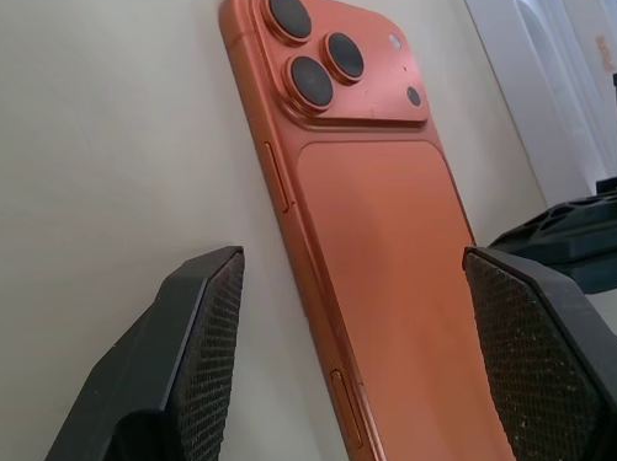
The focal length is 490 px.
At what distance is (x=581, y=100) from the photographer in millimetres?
355

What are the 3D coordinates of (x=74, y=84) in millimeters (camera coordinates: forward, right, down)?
(98, -47, -30)

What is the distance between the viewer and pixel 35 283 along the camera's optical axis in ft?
0.271

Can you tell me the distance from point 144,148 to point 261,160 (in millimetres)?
31

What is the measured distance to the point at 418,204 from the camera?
0.511 feet

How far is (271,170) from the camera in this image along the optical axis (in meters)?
0.122

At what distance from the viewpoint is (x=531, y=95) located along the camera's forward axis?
25.6cm

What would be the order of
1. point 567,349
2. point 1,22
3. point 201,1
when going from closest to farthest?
point 567,349 → point 1,22 → point 201,1

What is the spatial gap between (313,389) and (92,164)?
70 mm

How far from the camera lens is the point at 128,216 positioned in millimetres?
96

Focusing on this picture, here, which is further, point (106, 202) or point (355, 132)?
point (355, 132)

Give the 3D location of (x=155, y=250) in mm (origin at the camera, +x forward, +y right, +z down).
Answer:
(98, -31, 4)

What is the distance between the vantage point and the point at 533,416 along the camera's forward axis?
71 millimetres

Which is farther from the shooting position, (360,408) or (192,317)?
(360,408)

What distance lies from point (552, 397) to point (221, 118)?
0.093 metres

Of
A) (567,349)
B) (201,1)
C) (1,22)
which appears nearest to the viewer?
(567,349)

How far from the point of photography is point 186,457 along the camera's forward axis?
0.064 m

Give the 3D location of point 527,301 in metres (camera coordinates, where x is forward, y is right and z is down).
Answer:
(0.074, 0.034, 0.011)

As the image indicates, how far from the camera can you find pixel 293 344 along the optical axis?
11.5 cm

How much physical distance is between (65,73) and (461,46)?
206 mm

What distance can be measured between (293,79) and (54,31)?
0.055m

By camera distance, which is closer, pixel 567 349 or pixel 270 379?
pixel 567 349

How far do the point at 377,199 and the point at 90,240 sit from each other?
7.9 centimetres
